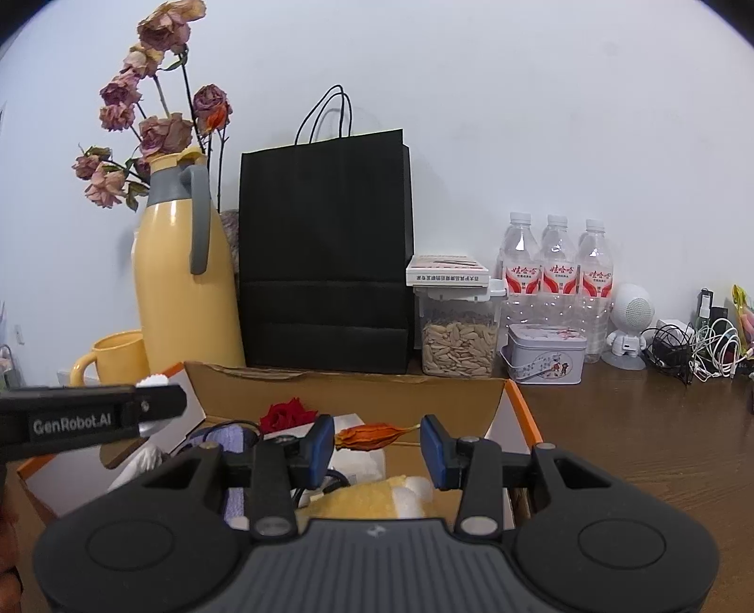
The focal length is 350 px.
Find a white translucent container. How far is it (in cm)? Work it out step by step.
Pixel: (459, 320)
Edges: (421, 334), (499, 327)
Size in the image = √((499 - 421)² + (334 - 327)²) = 78 px
Actual size ≈ 10.3 cm
Depth = focal length · actual size / size in the image = 350 · 10.3 / 78 = 46.2 cm
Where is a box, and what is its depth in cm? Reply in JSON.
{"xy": [540, 354], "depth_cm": 41.8}
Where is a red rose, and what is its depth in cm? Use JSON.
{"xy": [283, 416], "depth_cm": 29.8}
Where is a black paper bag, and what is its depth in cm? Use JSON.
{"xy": [325, 222], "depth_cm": 44.9}
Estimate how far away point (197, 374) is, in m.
0.33
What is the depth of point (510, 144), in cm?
46.0
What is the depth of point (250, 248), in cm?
48.1
